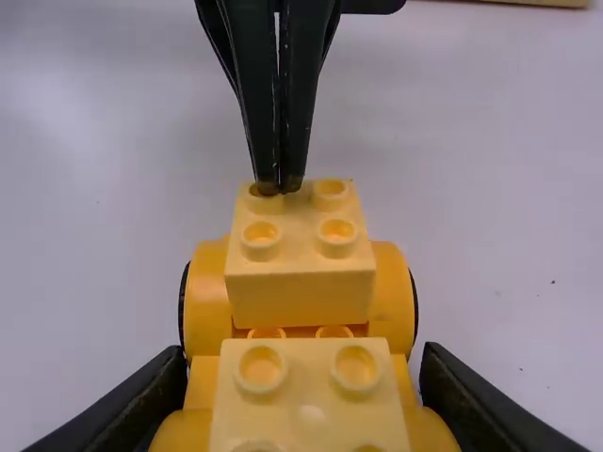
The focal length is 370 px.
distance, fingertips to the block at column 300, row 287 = 28 millimeters
